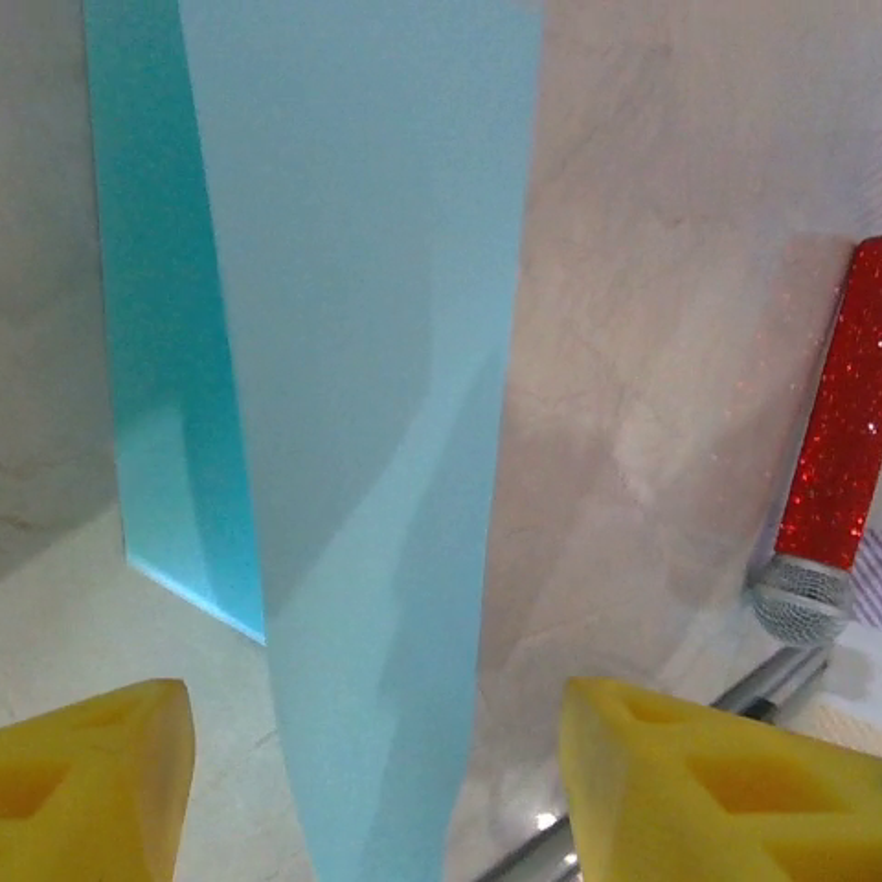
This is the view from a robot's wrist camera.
Gripper-to-light turquoise paper at column 368, row 127 alignment offset, please. I need it in centimeters. Round it. Spell it out.
Zero centimetres left, then seven centimetres up.

Tell me how much farther the gripper must advance to line up with the light turquoise paper at column 368, row 127. I need it in centimeters. Round it. Spell it out.
Eight centimetres.

